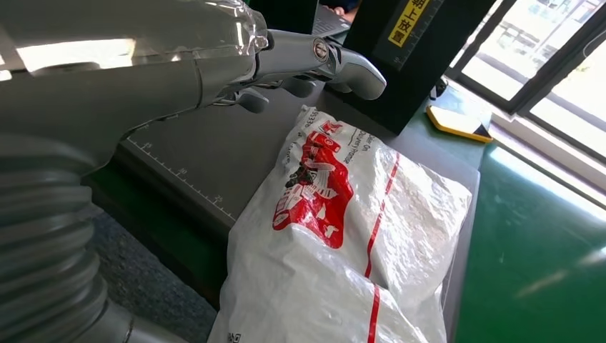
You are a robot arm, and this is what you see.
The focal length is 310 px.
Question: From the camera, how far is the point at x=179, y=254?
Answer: Around 10.8 in

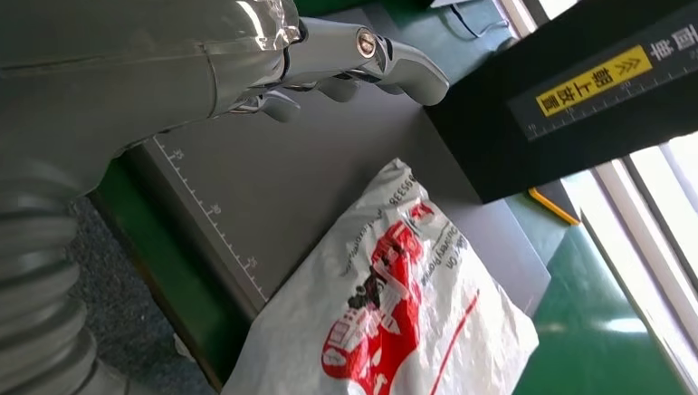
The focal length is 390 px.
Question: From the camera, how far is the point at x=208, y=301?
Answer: Around 10.9 in

